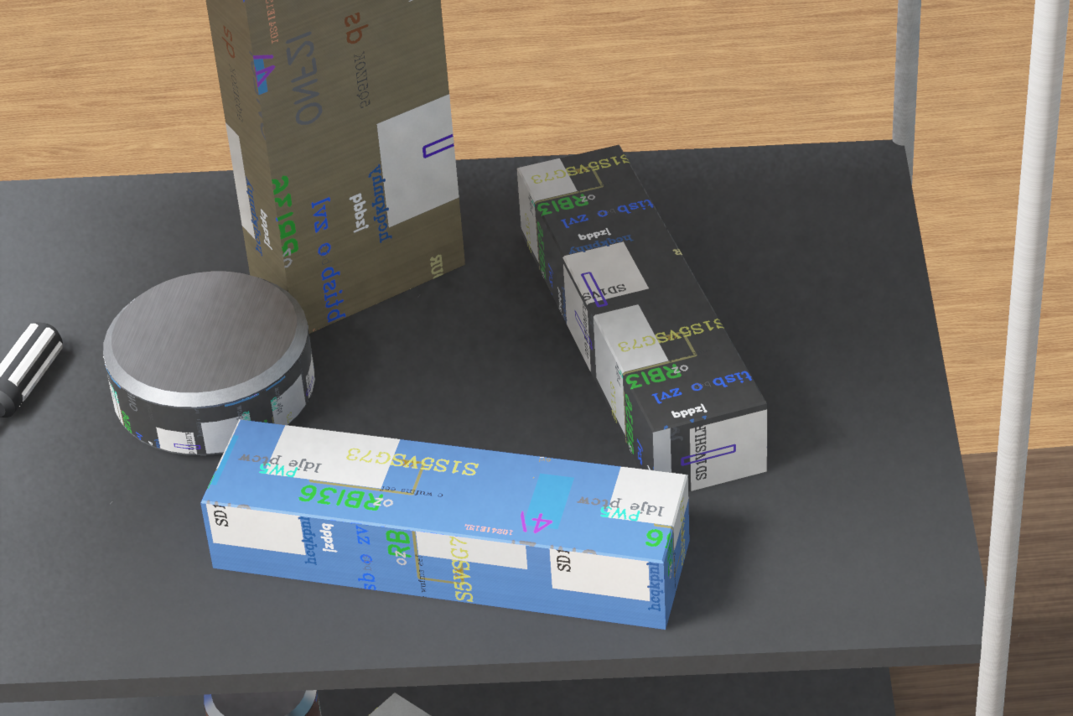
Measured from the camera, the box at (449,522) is 1006 mm away.
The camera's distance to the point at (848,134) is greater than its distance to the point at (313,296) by 2148 mm.
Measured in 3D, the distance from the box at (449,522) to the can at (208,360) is 143 mm.
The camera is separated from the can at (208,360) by 1087 mm.
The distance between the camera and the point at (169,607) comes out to 1033 mm.
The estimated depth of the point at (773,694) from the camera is 1404 mm.
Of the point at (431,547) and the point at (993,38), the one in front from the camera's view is the point at (431,547).
